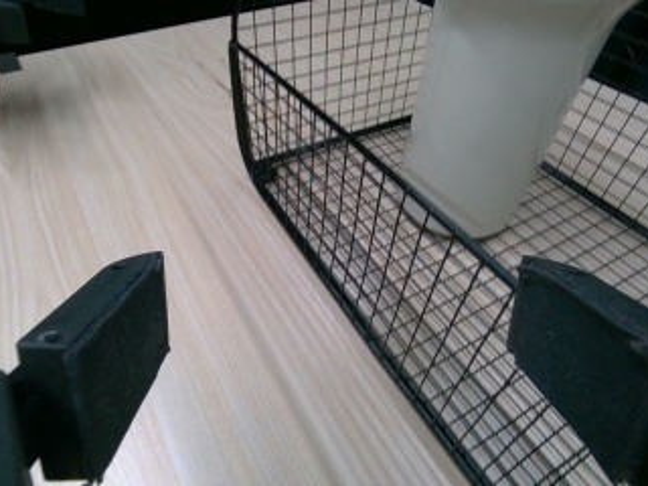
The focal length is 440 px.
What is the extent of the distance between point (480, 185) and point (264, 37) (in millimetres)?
376

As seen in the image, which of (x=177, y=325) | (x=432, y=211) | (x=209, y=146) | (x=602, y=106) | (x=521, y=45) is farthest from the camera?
(x=602, y=106)

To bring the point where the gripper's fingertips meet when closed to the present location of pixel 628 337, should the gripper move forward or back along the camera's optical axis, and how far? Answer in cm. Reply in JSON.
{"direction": "back", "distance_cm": 4.7}

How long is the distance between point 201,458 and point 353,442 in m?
0.068

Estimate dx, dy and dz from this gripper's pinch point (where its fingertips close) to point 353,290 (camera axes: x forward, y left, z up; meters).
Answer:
(0.146, -0.015, -0.021)

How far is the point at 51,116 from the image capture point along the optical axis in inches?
14.82

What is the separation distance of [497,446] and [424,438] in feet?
0.105

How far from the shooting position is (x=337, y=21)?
0.561 metres

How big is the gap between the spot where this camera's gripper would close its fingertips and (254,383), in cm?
12.7

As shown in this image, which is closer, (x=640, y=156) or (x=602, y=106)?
(x=640, y=156)

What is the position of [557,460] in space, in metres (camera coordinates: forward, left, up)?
(0.200, -0.102, -0.096)

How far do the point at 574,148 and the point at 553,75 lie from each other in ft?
0.637

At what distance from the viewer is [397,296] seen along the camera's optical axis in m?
0.260

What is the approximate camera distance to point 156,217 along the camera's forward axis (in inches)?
11.60

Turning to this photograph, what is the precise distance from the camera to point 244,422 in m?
0.203

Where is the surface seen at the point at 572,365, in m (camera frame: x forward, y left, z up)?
(0.079, -0.043, -0.021)

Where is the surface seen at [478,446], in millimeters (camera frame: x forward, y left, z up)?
(202, -69, -92)

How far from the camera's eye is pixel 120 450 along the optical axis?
0.190 metres

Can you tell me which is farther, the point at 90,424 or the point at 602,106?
the point at 602,106

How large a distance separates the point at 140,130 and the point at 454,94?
26.5 centimetres

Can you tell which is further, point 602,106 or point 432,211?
point 602,106

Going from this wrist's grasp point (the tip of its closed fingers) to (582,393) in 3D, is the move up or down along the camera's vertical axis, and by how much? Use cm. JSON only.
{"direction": "down", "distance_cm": 1.9}

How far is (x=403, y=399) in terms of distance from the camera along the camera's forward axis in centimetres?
21.6

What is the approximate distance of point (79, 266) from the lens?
0.261 metres

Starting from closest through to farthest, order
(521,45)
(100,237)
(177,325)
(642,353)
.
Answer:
(642,353)
(521,45)
(177,325)
(100,237)

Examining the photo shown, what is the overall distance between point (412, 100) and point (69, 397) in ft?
1.355

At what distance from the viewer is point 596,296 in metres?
0.075
